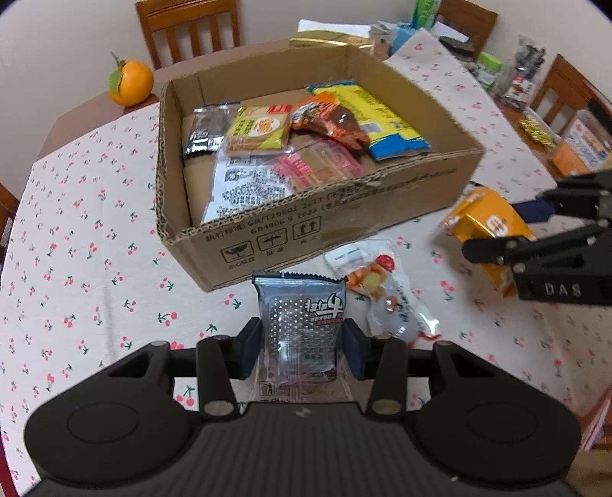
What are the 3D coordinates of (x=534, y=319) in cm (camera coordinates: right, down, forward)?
(22.0, 5.9, 19.9)

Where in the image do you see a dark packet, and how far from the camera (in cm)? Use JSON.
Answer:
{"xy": [205, 130], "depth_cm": 26.6}

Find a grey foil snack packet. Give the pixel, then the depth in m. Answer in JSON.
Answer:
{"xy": [302, 321], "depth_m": 0.149}

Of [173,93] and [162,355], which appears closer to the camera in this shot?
[162,355]

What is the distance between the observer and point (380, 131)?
0.847 ft

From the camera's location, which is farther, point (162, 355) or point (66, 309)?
point (66, 309)

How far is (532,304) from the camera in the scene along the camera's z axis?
8.10 inches

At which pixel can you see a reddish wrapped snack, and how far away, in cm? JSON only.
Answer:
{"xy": [333, 122], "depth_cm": 25.8}

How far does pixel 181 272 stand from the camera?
0.730ft

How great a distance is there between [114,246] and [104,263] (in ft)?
0.065

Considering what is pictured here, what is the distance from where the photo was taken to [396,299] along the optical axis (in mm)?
194

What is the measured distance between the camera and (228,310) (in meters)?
0.208

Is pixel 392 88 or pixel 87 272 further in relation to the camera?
pixel 392 88

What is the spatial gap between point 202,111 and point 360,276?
0.838 ft

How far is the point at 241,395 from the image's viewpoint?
172 mm

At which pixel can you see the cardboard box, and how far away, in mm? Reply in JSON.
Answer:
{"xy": [314, 226], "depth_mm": 190}

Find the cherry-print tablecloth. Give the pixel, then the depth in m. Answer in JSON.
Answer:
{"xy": [77, 268], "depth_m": 0.222}

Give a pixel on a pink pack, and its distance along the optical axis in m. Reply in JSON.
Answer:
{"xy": [319, 166], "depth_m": 0.226}

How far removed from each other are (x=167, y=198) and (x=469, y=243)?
20.5 centimetres

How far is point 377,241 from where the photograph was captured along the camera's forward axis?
229 millimetres

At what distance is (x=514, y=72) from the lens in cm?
33.3

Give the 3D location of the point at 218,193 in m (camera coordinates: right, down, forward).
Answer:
(-0.073, -0.055, 0.233)

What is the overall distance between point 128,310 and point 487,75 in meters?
0.664
